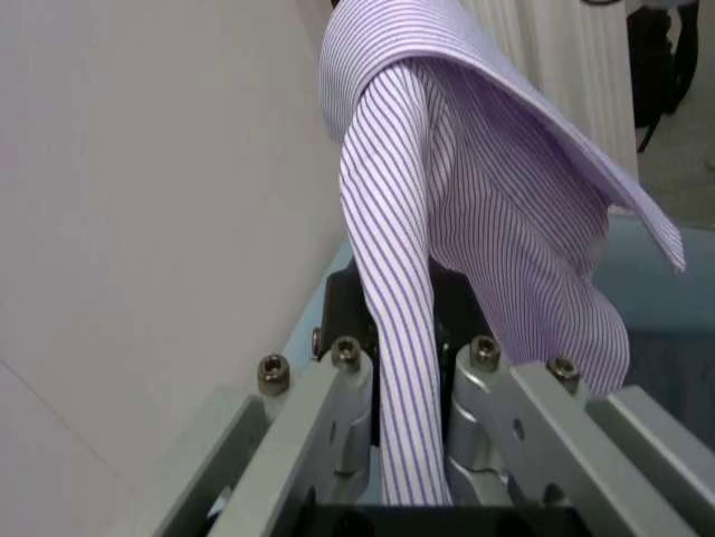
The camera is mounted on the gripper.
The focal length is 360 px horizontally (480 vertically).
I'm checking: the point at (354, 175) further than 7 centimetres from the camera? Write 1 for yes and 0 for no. 1
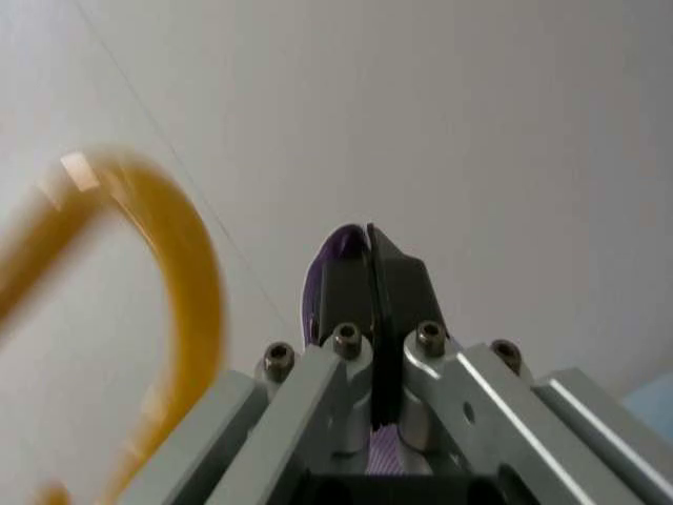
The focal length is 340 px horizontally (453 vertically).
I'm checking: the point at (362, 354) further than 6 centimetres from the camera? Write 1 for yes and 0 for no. 1
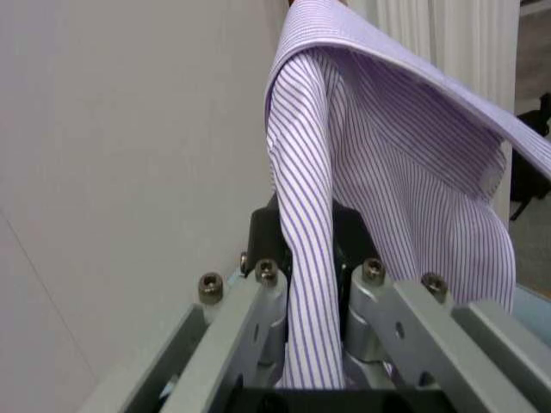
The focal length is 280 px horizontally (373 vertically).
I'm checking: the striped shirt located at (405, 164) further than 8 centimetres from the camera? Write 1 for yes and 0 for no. 1
